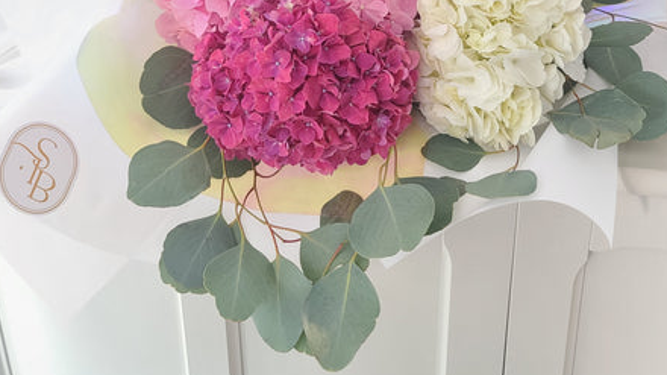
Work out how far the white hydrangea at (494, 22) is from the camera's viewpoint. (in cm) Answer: 85.0 cm
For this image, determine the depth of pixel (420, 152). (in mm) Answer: 893 mm
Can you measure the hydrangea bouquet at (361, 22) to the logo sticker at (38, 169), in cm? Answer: 24.2 cm
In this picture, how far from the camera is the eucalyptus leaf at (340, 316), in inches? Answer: 32.3 in
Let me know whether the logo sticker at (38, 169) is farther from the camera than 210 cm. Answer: Nope
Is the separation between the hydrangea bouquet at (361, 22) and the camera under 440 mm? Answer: Nope
